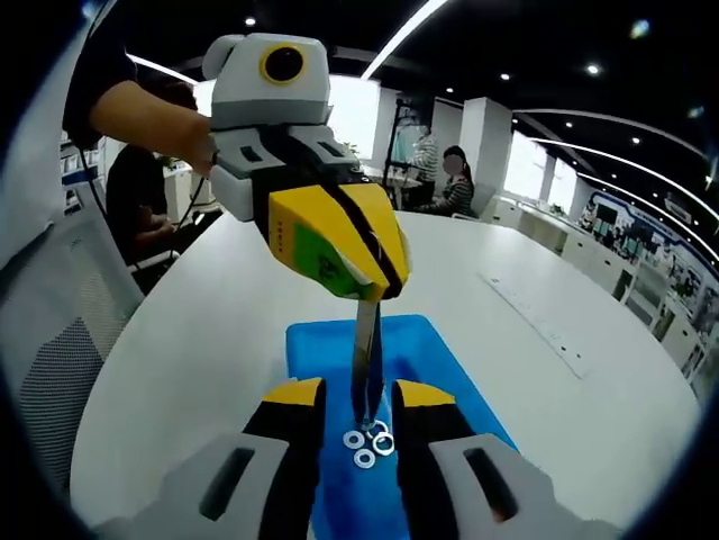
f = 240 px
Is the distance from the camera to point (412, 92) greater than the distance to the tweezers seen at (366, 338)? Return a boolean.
True
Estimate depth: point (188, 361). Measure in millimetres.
The depth is 174 mm.
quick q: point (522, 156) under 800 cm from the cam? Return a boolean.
True
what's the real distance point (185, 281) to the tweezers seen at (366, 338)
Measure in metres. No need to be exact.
roughly 0.33 m
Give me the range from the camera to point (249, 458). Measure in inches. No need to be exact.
2 in or so.
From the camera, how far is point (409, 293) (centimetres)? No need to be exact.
Somewhere near 34 cm.
